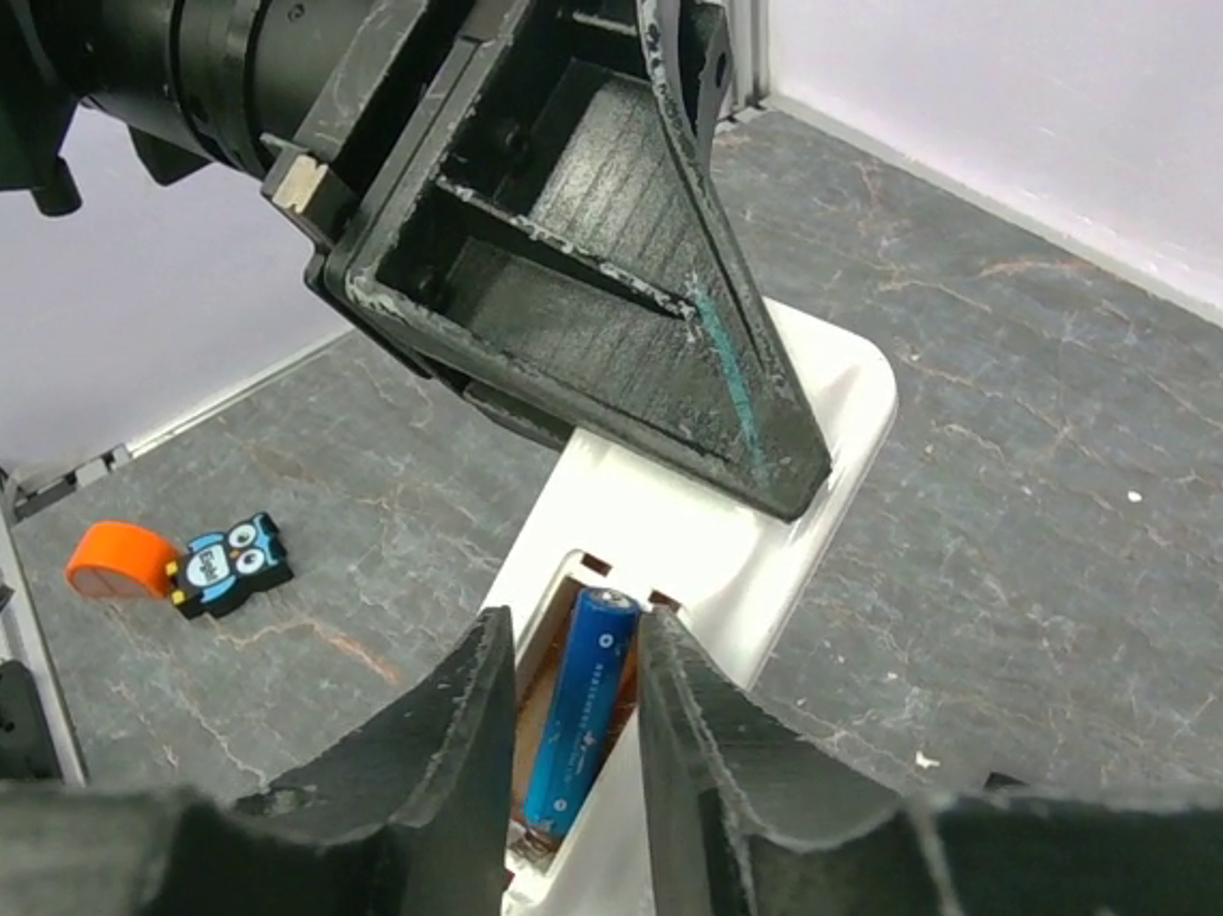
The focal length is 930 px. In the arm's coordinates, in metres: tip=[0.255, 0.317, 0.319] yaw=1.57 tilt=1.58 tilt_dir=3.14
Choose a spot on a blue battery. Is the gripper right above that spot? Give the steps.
Blue battery: pixel (601, 631)
Going straight down, the gripper lands at: (579, 627)
Error right in the image: about 0.004 m
Error up in the image: about -0.001 m
Image right, in the arm's axes = (cos(yaw), sin(yaw)) = (cos(1.57), sin(1.57)) = (0.001, 1.000)
Image up, in the arm's axes = (-sin(yaw), cos(yaw)) = (-1.000, 0.001)
Move = error right * image right + error up * image up = 0.004 * (0.001, 1.000) + (-0.001) * (-1.000, 0.001) = (0.001, 0.004) m
New position = tip + move = (0.255, 0.317) + (0.001, 0.004) = (0.256, 0.321) m
Length of the move = sqrt(0.001^2 + 0.004^2) = 0.004 m
Lined up (within 0.02 m)? 0.004 < 0.02, so yes
